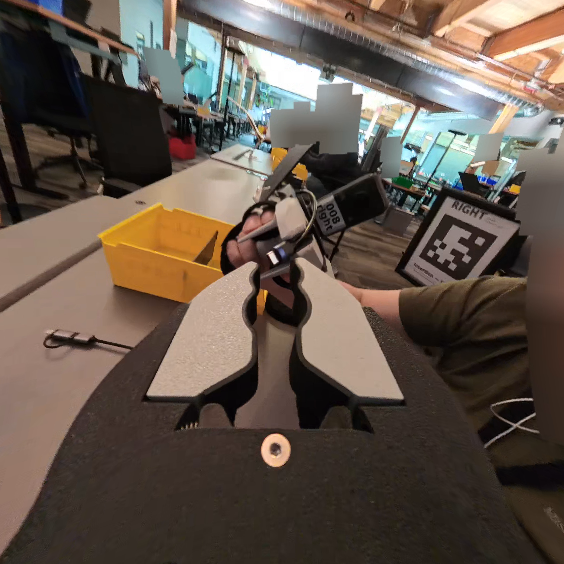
The estimated depth of the point at [316, 421] from the camera is 0.34 m.
The distance from the camera to the point at [10, 27] exceeds that to the point at [500, 209] by 1.20 m.
The estimated depth of the point at [64, 403] from the camera is 0.28 m.
